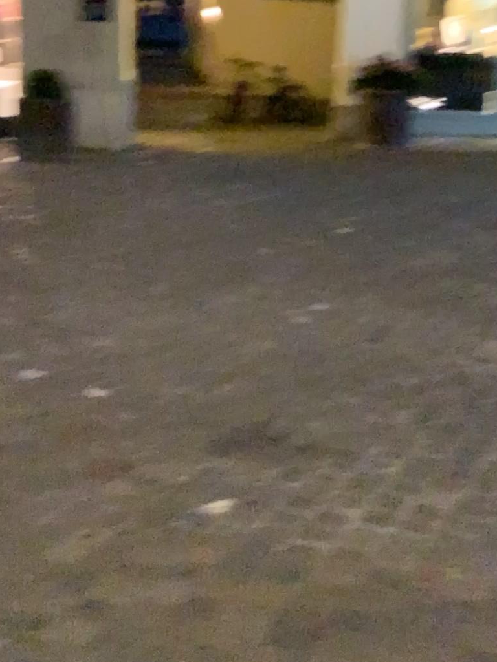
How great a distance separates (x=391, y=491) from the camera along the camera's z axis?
301 cm

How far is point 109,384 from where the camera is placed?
378cm

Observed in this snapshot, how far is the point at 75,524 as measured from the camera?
2.77m

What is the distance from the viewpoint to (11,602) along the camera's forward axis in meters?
2.43

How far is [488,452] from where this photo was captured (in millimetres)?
3318

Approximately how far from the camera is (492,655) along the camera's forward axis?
2.26 m

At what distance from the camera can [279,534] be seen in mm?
2747

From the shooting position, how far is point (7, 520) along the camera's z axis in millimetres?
2787

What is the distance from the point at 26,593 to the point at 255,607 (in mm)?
526

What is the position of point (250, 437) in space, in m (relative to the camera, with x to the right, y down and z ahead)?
(0.01, 0.34, 3.36)

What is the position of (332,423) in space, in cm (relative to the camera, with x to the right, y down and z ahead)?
(28, 31, 351)

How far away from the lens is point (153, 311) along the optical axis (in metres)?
4.68

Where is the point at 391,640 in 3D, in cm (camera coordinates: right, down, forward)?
(31, 68, 230)
